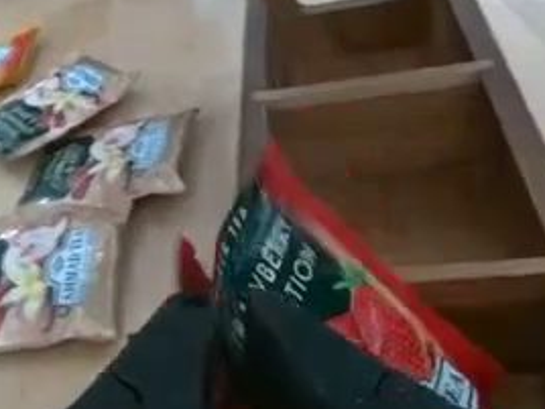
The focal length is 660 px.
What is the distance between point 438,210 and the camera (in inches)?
8.80

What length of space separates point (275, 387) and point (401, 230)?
0.141 meters

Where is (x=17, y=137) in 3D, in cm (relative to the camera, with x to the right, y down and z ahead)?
(-11.9, -3.1, 29.1)

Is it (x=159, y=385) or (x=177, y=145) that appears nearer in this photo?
(x=159, y=385)

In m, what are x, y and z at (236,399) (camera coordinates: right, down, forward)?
(-0.005, 0.028, 0.095)

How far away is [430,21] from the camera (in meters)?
0.272

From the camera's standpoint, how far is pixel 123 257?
23.7 centimetres

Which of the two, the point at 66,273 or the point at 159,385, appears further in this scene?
the point at 66,273

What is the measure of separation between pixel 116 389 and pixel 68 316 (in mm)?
153

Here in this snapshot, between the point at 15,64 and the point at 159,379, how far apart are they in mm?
310

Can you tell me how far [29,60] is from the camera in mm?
357

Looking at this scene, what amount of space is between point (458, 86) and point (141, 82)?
16.6 cm

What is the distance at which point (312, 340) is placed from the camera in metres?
0.085

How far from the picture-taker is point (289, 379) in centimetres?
8.0

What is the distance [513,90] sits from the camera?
0.197 metres

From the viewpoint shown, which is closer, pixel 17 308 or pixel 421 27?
pixel 17 308

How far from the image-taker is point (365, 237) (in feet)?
0.721

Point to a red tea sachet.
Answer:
(344,318)
